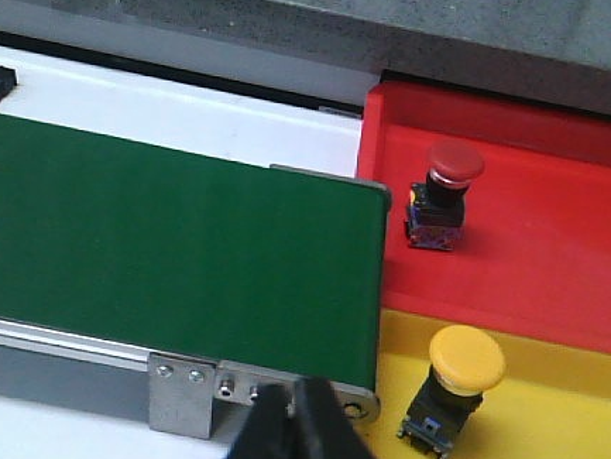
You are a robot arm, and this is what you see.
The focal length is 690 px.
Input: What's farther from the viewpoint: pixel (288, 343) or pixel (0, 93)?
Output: Pixel (0, 93).
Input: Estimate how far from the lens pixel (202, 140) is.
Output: ~564 millimeters.
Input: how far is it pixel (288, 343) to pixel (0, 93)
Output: ~362 millimeters.
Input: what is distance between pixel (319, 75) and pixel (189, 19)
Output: ~117 millimeters.
